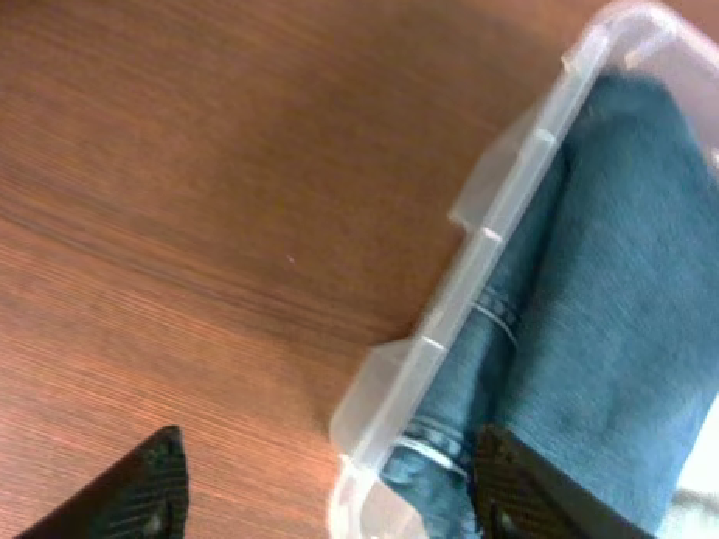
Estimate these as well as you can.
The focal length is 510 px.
Q1. I need to know which is nearer the camera, the point at (361,387) or the point at (698,212). Answer in JSON.
A1. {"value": "point at (698,212)"}

Q2. I need to know which is nearer the camera, the point at (109,163) or the point at (410,36). Answer in JSON.
A2. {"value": "point at (109,163)"}

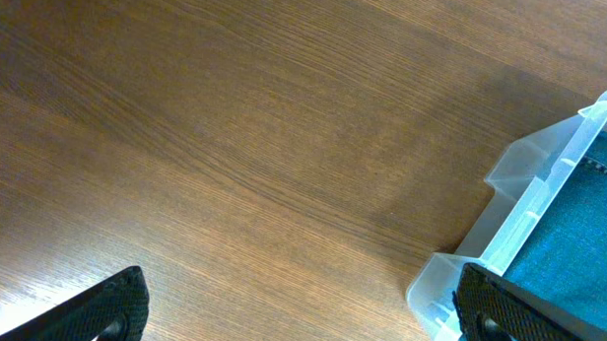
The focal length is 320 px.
Q3. I need to know which is nearer the camera, the point at (521,203) or the point at (200,40). Answer in JSON.
A3. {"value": "point at (521,203)"}

